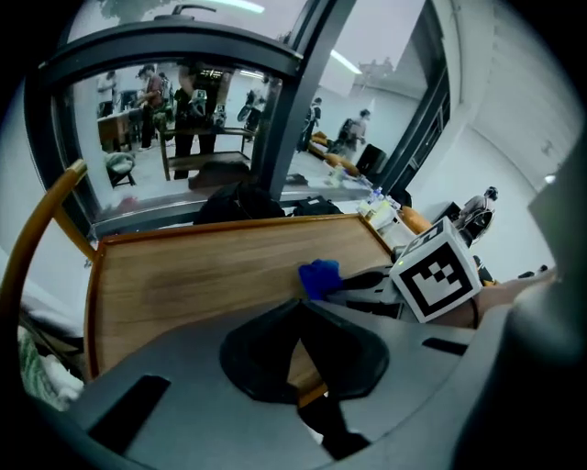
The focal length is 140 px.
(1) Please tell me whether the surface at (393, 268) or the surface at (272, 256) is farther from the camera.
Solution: surface at (272, 256)
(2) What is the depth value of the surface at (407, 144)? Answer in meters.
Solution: 1.222
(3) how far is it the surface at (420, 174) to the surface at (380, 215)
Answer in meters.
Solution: 1.651
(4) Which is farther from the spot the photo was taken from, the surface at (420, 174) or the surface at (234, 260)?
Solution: surface at (420, 174)
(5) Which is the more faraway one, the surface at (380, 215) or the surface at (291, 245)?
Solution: surface at (380, 215)
